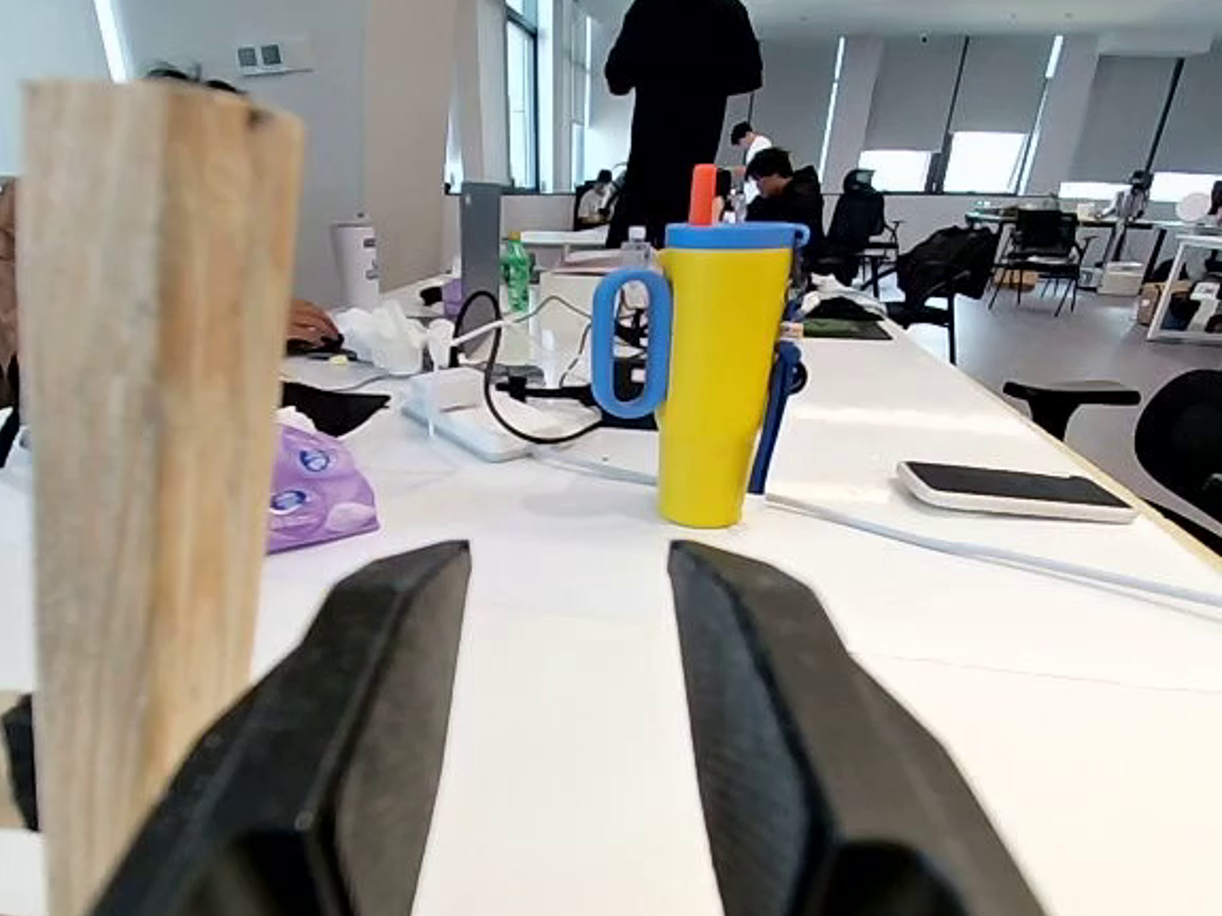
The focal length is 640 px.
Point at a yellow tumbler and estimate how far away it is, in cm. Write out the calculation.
Location: (723, 355)
Edge pixels: (594, 340), (768, 382)
Apparent size = √((768 − 594)² + (382 − 340)²) = 179 px
Physical size ≈ 11.4 cm
Distance from the camera = focal length × physical size / apparent size = 640 × 11.4 / 179 = 40.8 cm
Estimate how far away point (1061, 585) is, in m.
0.36
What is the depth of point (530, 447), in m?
0.55
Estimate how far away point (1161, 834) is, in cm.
22.6
